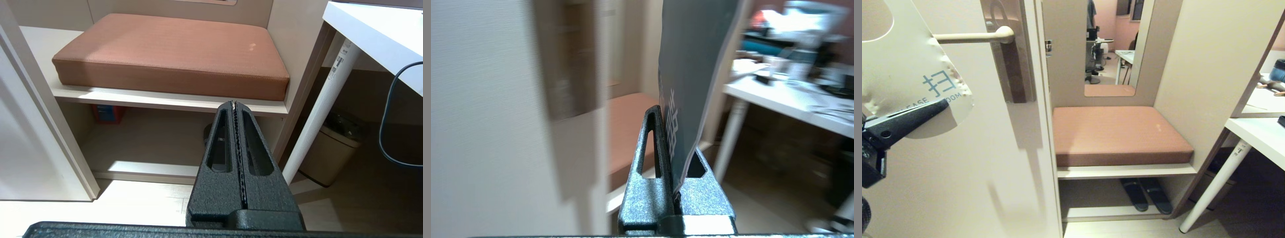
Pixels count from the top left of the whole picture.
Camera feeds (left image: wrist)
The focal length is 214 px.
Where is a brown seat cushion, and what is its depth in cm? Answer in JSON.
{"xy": [171, 49], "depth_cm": 66.7}
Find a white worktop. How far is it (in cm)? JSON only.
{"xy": [372, 36], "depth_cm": 29.7}
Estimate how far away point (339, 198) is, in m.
0.889
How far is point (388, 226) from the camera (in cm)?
81.7
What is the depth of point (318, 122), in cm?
53.7
